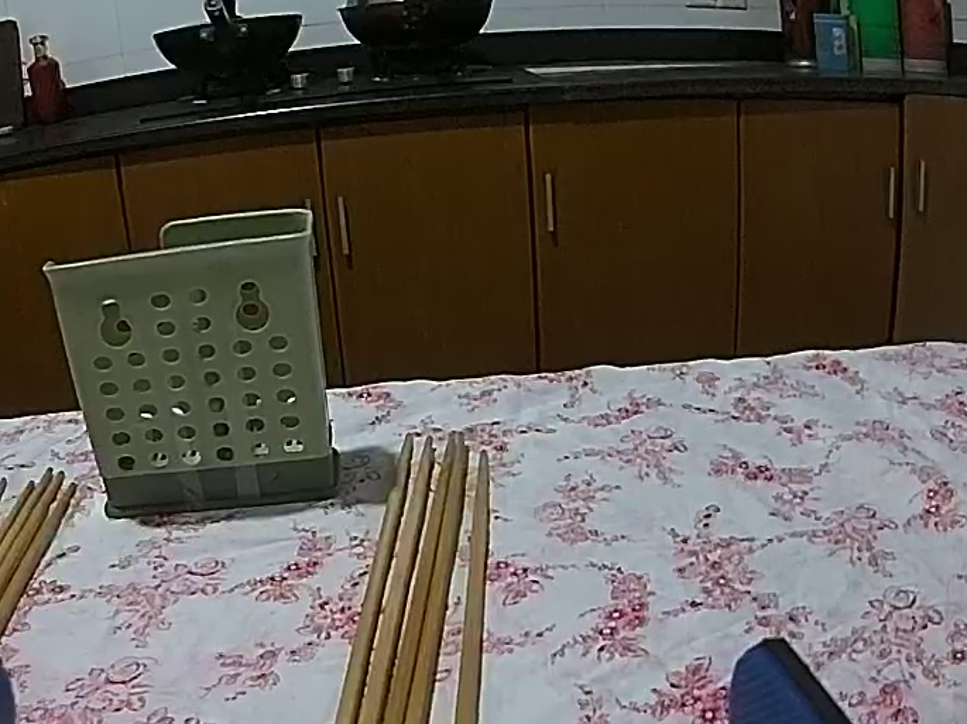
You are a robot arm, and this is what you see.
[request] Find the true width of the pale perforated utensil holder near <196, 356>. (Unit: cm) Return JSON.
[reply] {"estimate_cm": 13.0}
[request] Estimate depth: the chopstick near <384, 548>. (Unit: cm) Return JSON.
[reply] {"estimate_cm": 40.2}
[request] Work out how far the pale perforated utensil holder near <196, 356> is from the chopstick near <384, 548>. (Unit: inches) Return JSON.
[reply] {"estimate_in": 5.2}
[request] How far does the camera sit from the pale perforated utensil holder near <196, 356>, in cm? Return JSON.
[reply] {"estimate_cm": 42.7}
